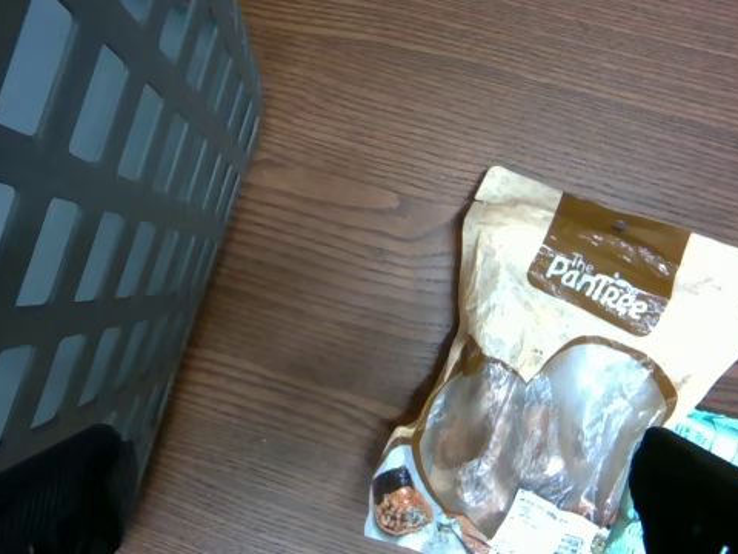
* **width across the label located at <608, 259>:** 6.9 centimetres
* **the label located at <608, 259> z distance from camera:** 26.2 centimetres
